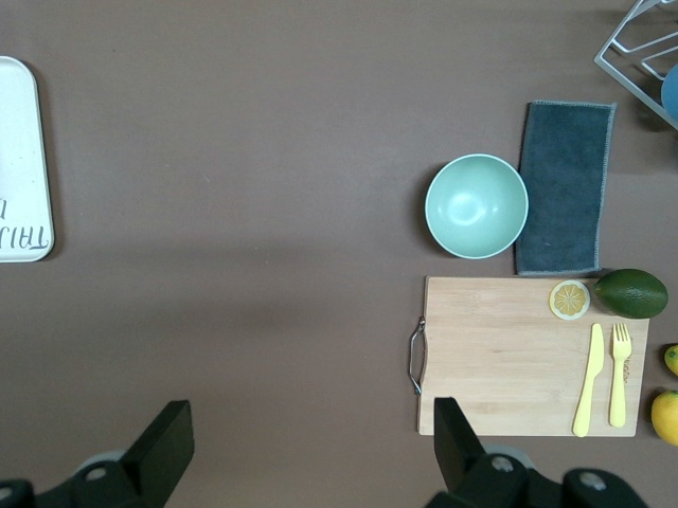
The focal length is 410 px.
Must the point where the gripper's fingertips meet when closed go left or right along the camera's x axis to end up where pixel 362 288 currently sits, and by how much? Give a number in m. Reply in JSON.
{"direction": "right", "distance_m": 0.041}

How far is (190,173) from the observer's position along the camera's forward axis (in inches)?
21.81

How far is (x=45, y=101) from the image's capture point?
0.537 meters

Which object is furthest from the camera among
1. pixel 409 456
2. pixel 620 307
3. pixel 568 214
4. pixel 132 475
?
pixel 409 456

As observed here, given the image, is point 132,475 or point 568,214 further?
point 568,214

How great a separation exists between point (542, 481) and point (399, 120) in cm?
51.2

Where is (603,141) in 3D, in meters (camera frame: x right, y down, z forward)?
(0.363, -0.159, 0.563)

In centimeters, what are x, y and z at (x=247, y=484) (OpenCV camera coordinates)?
(-14.1, 34.4, 61.1)

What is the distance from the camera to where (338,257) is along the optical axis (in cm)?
57.5

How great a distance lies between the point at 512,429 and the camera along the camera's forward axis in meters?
0.602

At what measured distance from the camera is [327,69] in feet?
1.783

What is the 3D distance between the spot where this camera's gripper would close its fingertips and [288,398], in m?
0.463

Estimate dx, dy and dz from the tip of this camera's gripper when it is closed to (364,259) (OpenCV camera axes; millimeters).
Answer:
(44, -54, 412)

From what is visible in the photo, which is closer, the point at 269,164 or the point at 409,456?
the point at 269,164

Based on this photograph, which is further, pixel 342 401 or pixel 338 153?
pixel 342 401

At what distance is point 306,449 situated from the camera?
0.607 metres

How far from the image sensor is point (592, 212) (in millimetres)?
576

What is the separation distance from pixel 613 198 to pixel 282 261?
47.8 cm

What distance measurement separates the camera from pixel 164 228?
56.2 centimetres

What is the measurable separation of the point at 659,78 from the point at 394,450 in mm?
644

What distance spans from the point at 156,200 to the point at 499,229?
46.6 cm

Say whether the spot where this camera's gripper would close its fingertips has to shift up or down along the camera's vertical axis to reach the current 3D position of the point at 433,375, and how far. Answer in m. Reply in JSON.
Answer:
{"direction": "down", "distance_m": 0.113}

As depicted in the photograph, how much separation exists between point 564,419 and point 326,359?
0.364 m

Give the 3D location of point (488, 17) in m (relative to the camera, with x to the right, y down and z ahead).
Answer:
(0.197, -0.318, 0.542)

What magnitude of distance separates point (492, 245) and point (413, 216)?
0.111 m

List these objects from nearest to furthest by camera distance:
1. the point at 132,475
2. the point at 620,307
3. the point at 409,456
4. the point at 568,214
the point at 132,475 < the point at 620,307 < the point at 568,214 < the point at 409,456

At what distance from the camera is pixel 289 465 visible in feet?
2.000
